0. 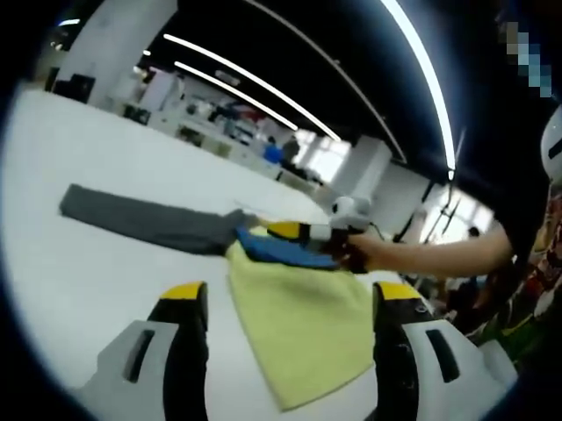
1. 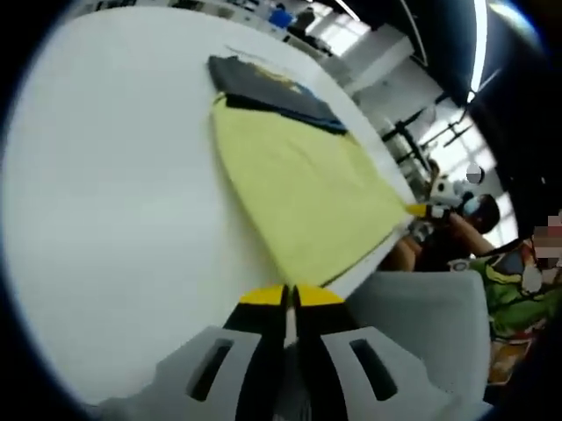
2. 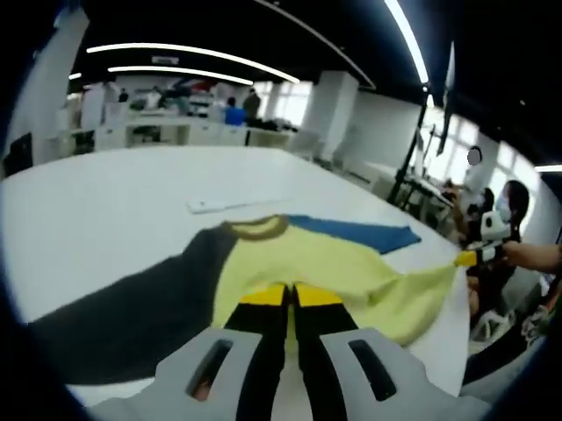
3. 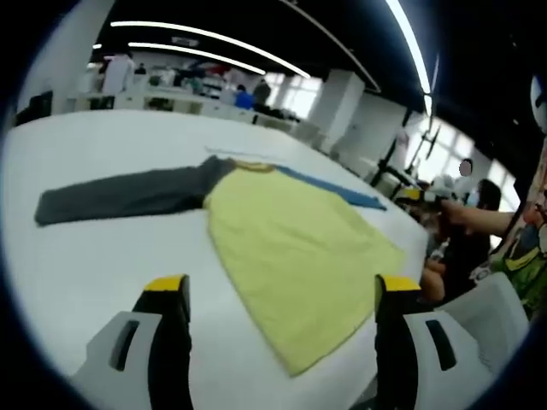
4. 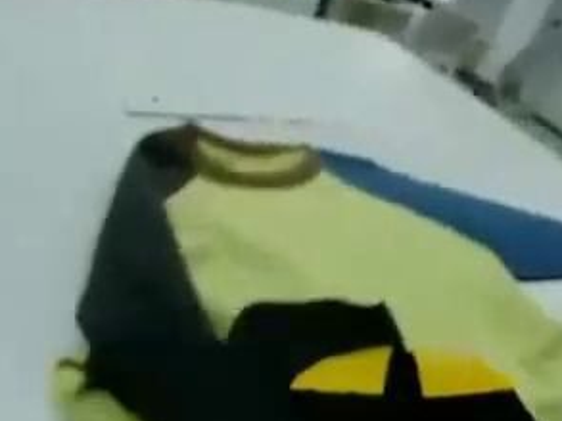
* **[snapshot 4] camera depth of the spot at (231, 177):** 1 foot.
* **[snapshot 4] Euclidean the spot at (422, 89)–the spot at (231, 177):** 2 feet.
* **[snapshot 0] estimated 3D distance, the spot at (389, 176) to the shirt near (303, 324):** 17 feet.
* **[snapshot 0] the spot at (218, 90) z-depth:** 16 feet.
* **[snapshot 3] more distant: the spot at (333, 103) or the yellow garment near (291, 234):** The spot at (333, 103).
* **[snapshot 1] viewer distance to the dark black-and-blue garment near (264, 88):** 1 foot.
